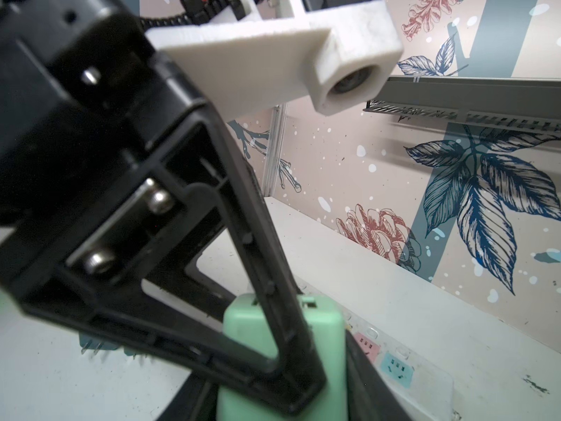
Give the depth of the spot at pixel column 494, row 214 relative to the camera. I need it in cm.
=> 50.8
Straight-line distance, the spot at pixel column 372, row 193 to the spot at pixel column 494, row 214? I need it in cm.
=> 27.7
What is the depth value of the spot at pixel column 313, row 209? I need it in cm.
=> 85.2
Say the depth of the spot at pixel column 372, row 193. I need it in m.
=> 0.698
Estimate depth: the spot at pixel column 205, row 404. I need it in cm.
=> 6.9
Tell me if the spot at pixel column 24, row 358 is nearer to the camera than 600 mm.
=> yes
